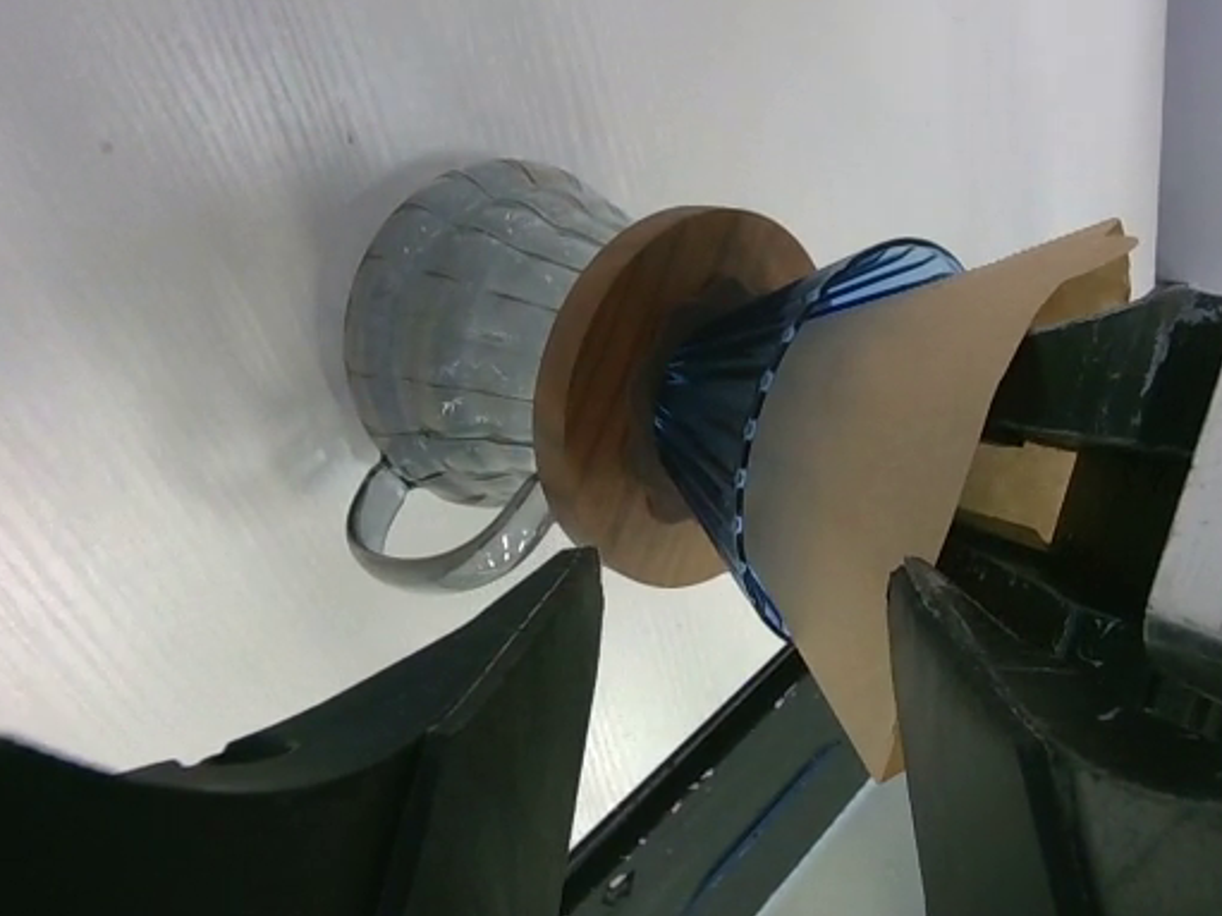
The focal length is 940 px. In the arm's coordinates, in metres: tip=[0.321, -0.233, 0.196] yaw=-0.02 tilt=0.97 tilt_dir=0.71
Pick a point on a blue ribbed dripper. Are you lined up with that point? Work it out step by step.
Blue ribbed dripper: at (718, 374)
Where the gripper would land if lowered vertically: (290, 408)
Gap right in the picture ≈ 0.041 m
Gap up in the picture ≈ 0.021 m
Picture right, in the arm's axes = (cos(yaw), sin(yaw)) = (cos(-0.02), sin(-0.02)) = (1.000, -0.020)
Picture up, in the arm's axes = (-sin(yaw), cos(yaw)) = (0.020, 1.000)
Move = gap right × picture right + gap up × picture up = 0.041 × (1.000, -0.020) + 0.021 × (0.020, 1.000) = (0.041, 0.020) m
New position = tip + move = (0.321, -0.233) + (0.041, 0.020) = (0.362, -0.213) m
Distance to move = √(0.041² + 0.020²) = 0.046 m
Lined up (within 0.02 m)? 0.046 ≥ 0.02, so no
